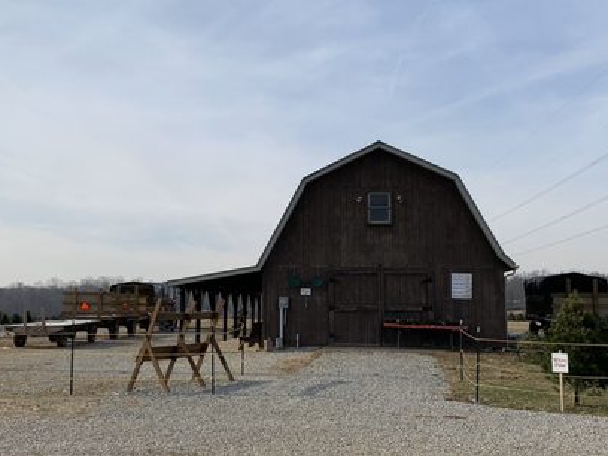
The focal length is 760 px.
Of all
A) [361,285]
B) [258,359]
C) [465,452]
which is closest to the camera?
[465,452]

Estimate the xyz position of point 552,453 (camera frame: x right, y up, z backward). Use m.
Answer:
(2.77, -2.53, -8.36)

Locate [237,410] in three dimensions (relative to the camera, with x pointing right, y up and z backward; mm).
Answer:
(-998, -2764, -11616)

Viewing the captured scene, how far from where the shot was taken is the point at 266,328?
24636 mm

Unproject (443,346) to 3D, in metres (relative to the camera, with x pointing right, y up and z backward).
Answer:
(4.46, -3.80, -24.15)

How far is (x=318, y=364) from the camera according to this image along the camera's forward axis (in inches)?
752

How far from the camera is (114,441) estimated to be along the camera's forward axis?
9138mm

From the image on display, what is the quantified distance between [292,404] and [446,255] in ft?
42.9

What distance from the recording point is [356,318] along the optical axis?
80.5 feet

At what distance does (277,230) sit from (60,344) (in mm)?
10053

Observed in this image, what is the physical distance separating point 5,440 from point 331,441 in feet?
12.7

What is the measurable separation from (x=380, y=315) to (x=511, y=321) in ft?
143

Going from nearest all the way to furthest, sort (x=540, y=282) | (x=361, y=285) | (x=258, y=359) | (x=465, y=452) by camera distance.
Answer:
(x=465, y=452), (x=258, y=359), (x=361, y=285), (x=540, y=282)

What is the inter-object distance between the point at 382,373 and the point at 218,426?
7.53 meters

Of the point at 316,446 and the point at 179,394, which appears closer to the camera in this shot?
the point at 316,446

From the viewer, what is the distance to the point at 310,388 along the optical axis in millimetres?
14328

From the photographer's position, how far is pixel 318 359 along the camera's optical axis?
2027 centimetres

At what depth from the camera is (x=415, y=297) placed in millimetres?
24285

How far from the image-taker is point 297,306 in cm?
2469

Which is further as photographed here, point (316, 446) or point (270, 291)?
point (270, 291)

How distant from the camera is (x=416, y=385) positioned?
14870 millimetres

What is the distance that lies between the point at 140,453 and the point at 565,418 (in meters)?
6.05

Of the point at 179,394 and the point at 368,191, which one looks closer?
the point at 179,394
